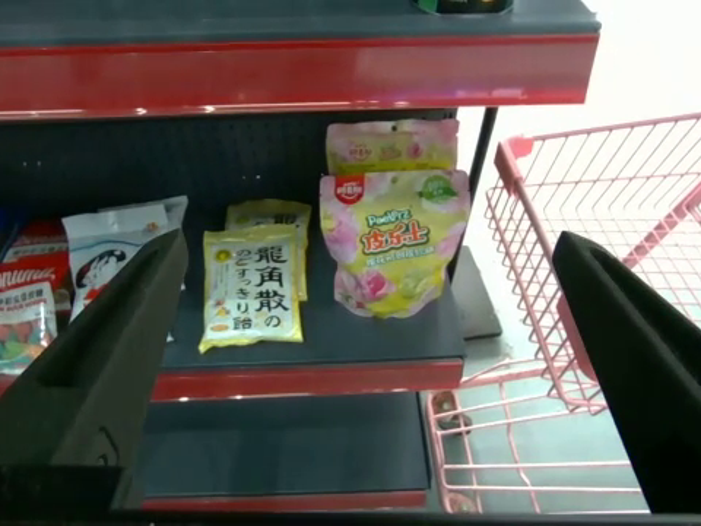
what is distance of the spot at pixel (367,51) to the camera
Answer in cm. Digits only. 27.2
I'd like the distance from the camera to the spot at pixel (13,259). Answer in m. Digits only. 0.639
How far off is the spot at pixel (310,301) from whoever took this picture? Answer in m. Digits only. 0.658
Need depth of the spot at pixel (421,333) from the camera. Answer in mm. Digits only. 636
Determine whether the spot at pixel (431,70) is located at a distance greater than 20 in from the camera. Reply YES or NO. NO
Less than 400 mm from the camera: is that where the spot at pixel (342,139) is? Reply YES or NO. NO
